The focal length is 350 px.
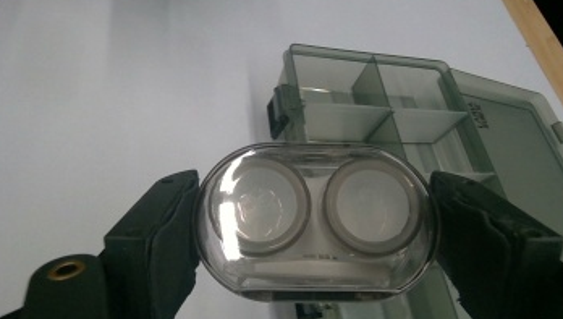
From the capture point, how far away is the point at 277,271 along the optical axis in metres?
0.07

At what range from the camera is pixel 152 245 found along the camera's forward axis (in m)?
0.06

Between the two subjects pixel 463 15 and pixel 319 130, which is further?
pixel 463 15

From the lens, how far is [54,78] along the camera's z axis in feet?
0.75

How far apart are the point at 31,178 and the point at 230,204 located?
6.76 inches

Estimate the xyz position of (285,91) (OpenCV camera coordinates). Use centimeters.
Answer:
(0.3, -4.3, 22.7)

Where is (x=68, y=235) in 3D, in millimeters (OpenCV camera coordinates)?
(-113, 41, 185)

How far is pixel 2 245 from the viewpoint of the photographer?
0.576 ft

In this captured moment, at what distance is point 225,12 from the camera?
0.976 ft

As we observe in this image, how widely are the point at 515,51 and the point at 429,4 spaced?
10.8 centimetres

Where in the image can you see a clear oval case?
(316, 219)

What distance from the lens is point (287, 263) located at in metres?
0.08

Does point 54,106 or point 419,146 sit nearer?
point 54,106

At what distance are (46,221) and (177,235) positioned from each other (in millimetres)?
153

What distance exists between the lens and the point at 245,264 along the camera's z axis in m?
0.07

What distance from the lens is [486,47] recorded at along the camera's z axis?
1.229 ft

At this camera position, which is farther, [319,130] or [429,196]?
[319,130]
